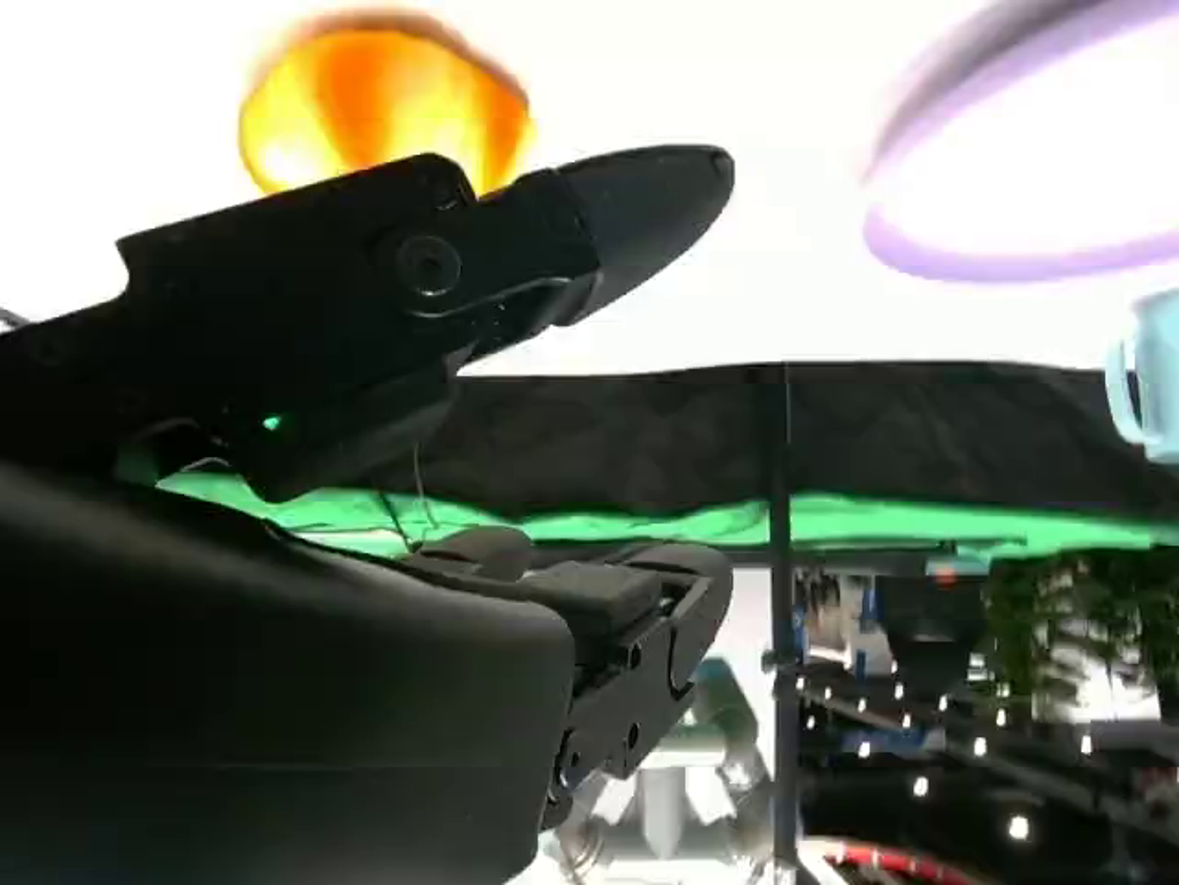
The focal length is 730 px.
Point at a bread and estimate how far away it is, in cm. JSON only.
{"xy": [384, 102], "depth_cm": 22.4}
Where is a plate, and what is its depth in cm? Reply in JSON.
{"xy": [1032, 205], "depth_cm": 31.6}
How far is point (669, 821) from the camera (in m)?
1.618
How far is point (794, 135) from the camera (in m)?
0.283
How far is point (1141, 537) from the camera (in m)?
0.962
